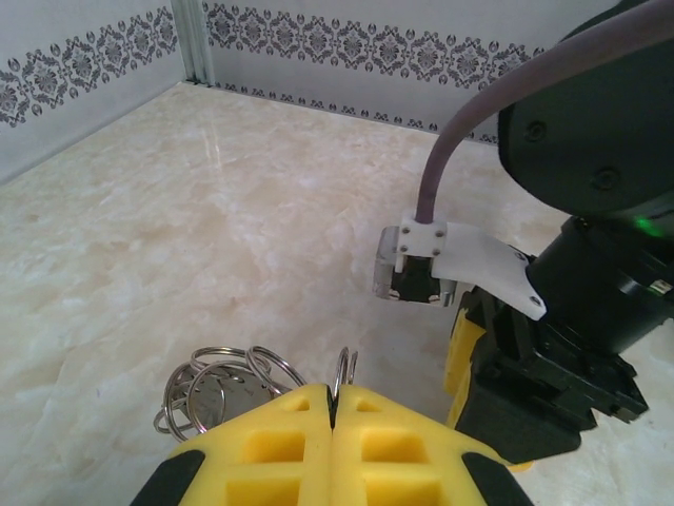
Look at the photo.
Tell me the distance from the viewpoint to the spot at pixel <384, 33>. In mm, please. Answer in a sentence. Measured from the camera, the spot at pixel <384, 33> is 618 mm away.
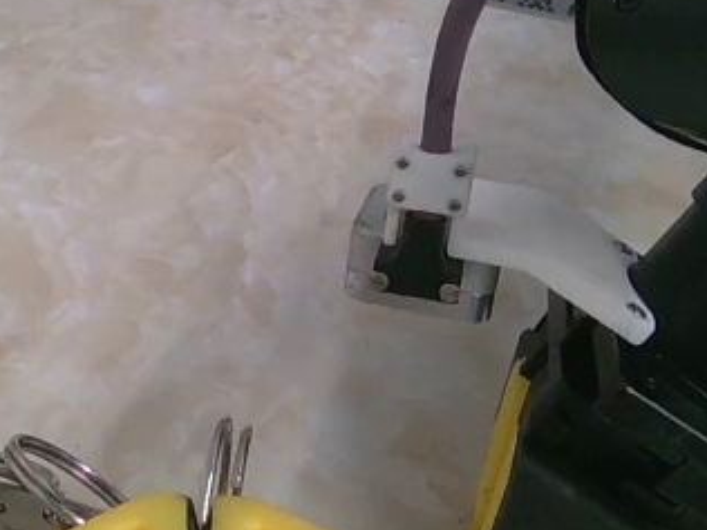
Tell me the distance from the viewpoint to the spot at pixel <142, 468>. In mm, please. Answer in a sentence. Measured from the camera, the spot at pixel <142, 468> is 318 mm away.
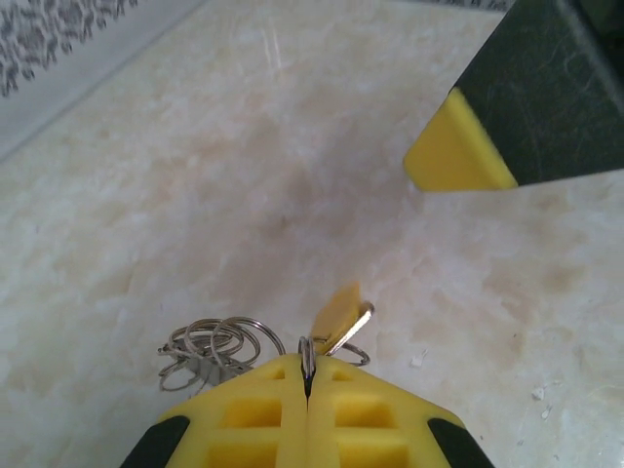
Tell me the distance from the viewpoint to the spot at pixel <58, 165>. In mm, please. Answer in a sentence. Measured from the camera, the spot at pixel <58, 165> is 418 mm away.
